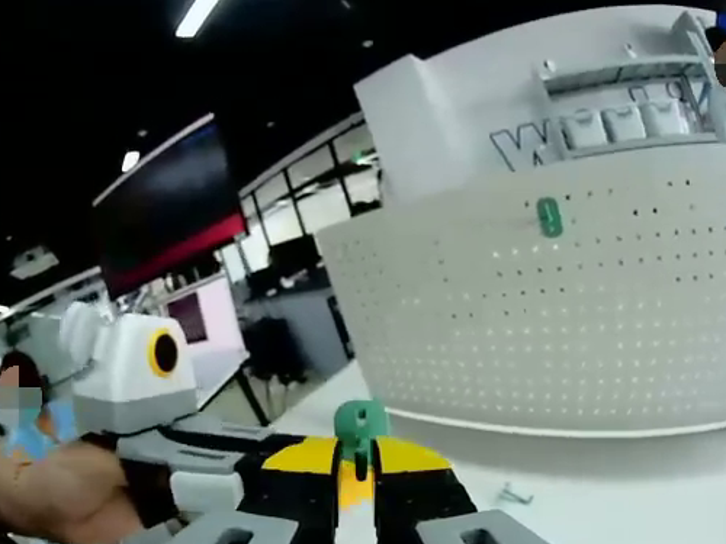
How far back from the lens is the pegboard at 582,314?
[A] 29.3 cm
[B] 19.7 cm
A
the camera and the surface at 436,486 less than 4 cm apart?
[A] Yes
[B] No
B
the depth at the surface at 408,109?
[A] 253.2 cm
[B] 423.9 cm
A
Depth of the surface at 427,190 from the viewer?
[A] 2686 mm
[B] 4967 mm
A
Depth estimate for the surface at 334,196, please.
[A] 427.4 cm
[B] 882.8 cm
A
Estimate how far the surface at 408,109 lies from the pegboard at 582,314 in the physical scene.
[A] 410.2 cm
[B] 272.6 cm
B
